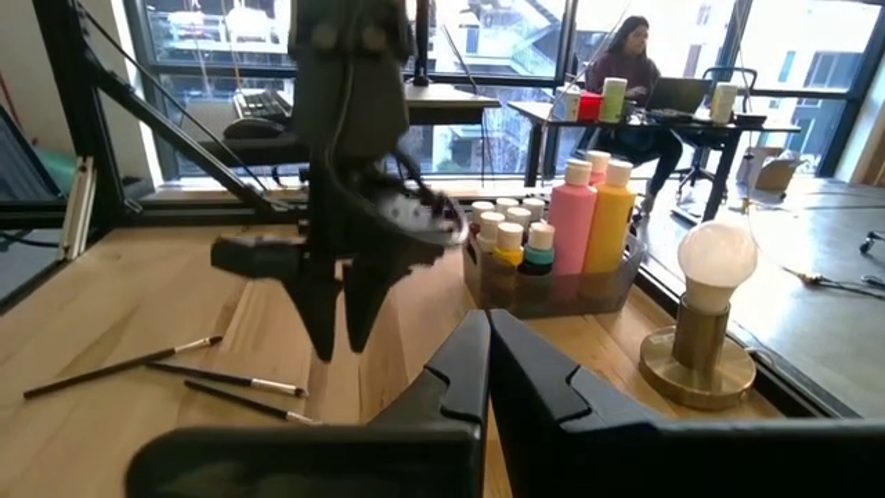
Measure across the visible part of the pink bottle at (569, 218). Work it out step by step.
Physical span ≈ 12.6 cm
Endpoints: (559, 274), (580, 162)
Span in the image = √((580 - 559)² + (274 - 162)²) = 114 px
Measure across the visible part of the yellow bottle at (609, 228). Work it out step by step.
Physical span ≈ 12.7 cm
Endpoints: (602, 271), (621, 161)
Span in the image = √((621 - 602)² + (271 - 161)²) = 112 px
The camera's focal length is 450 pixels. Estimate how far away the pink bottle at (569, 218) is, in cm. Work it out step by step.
Depth = focal length · physical span / span in the image = 450 · 12.6 / 114 = 49.7 cm
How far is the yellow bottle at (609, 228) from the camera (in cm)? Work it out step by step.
Depth = focal length · physical span / span in the image = 450 · 12.7 / 112 = 51.0 cm
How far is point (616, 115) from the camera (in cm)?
232.3
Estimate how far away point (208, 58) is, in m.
3.201
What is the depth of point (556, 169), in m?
3.608
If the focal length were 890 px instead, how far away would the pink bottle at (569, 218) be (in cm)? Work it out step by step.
Depth = focal length · physical span / span in the image = 890 · 12.6 / 114 = 98.4 cm
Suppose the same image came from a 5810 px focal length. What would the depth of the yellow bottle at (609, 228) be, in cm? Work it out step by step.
Depth = focal length · physical span / span in the image = 5810 · 12.7 / 112 = 658.8 cm
